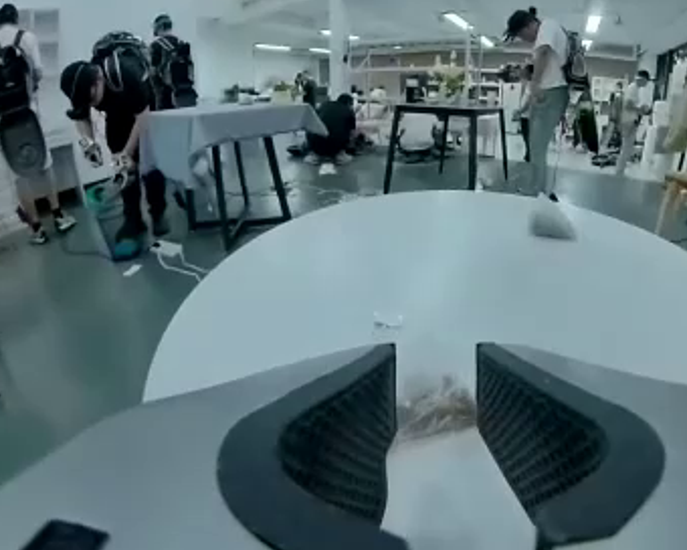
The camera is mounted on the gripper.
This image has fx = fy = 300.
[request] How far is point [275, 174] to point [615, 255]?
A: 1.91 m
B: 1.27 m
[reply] A
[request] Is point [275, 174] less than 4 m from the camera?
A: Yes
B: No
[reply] A
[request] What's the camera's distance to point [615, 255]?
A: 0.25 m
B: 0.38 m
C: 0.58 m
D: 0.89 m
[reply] A
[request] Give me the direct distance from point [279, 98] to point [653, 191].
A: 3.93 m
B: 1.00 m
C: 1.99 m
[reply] A
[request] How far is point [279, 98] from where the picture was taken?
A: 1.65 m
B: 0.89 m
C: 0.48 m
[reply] A
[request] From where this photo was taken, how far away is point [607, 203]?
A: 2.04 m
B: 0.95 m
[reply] A
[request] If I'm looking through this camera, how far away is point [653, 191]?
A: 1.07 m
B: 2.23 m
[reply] B
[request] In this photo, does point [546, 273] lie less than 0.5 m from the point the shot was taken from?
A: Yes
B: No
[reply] A
